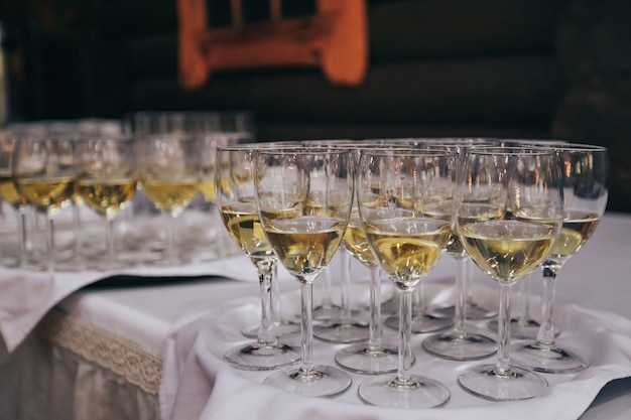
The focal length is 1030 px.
[request] Sanity check: how long is the glass stem @ column 405, row 337 really (inches)? A rough figure will do.
[reply] ~3 inches
[request] Sanity check: how long is the champagne glass @ column 403, row 254 really (inches)? A rough figure will do.
[reply] ~7 inches
